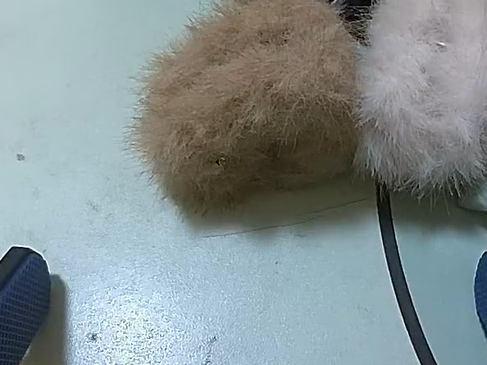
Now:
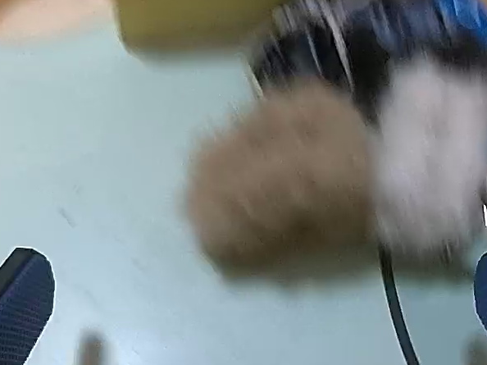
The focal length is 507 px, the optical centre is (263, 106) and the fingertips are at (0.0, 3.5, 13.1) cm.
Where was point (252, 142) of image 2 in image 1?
[210, 56]
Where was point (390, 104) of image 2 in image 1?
[382, 12]
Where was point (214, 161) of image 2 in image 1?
[168, 81]
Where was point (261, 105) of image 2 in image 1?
[225, 15]
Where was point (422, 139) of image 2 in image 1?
[419, 50]
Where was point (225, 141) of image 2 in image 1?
[182, 57]
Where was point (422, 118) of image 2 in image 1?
[419, 25]
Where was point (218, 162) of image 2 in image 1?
[172, 81]
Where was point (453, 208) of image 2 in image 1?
[460, 132]
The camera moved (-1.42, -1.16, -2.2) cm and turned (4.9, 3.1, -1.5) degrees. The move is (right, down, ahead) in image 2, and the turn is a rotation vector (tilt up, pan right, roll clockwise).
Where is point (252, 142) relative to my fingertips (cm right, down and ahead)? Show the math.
Match in image 1: (210, 56)
Lens distortion: small
With the camera's turn undone = (210, 56) rotated by (-4.9, -3.1, 1.5) degrees = (183, 98)
Shift in x = 183 - 252 = -69 px
Pixels from centre = 183 - 263 = -80 px
Depth = (focal length × move right - pixels from centre × move ahead) / shift = (507 × (-1.42) - (-80) × (-2.2)) / (-69) = (-719.94 - 176) / (-69) = -895.94 / (-69) = 13.0 cm
Right of the camera = (x - centre x) × depth / focal length = (252 - 263) × 13.0 / 507 = -0.3 cm
Down from the camera = (y - centre y) × depth / focal length = (142 - 106) × 13.0 / 507 = 0.9 cm
Offset = (right, down, depth) - fingertips = (-0.3, 0.9, 13.0) - (0.0, 3.5, 13.1) = (-0.3, -2.6, -0.1) cm
Between the fingers? no
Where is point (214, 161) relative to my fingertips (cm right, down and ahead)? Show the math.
Match in image 1: (168, 81)
Lens distortion: small
With the camera's turn undone = (168, 81) rotated by (-4.9, -3.1, 1.5) degrees = (139, 121)
Shift in x = 139 - 214 = -75 px
Pixels from centre = 139 - 263 = -124 px
Depth = (focal length × move right - pixels from centre × move ahead) / shift = (507 × (-1.42) - (-124) × (-2.2)) / (-75) = (-719.94 - 272.8) / (-75) = -992.74 / (-75) = 13.2 cm
Right of the camera = (x - centre x) × depth / focal length = (214 - 263) × 13.2 / 507 = -1.3 cm
Down from the camera = (y - centre y) × depth / focal length = (161 - 106) × 13.2 / 507 = 1.4 cm
Offset = (right, down, depth) - fingertips = (-1.3, 1.4, 13.2) - (0.0, 3.5, 13.1) = (-1.3, -2.1, 0.1) cm
Between the fingers? no
